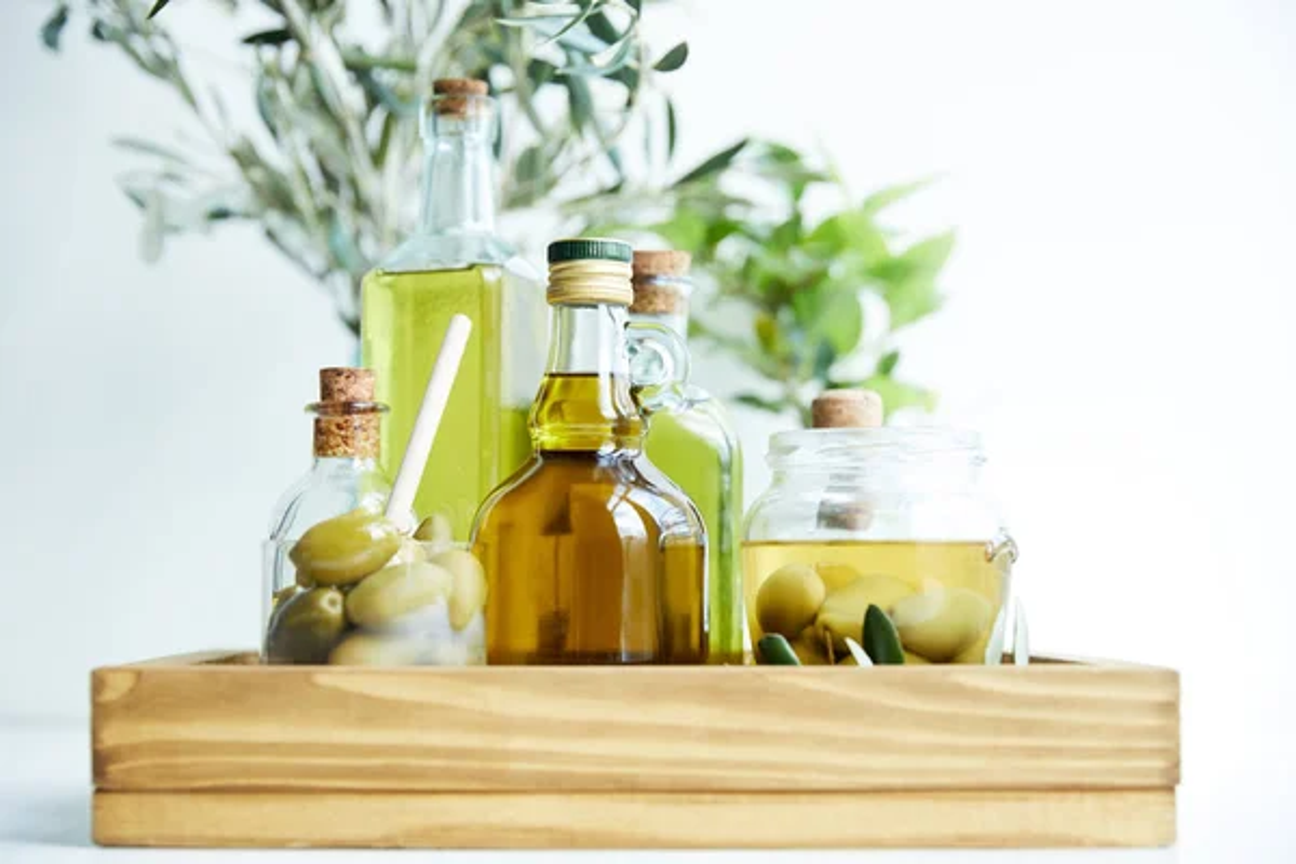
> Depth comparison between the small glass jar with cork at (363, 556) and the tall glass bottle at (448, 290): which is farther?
That would be the tall glass bottle.
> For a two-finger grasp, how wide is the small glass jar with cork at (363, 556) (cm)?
My estimate is 7 cm.
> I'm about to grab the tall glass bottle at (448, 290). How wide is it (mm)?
Roughly 74 mm.
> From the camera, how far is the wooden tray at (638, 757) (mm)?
The wooden tray at (638, 757) sits about 750 mm away.
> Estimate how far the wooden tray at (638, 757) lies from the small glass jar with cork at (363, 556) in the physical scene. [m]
approx 0.12 m
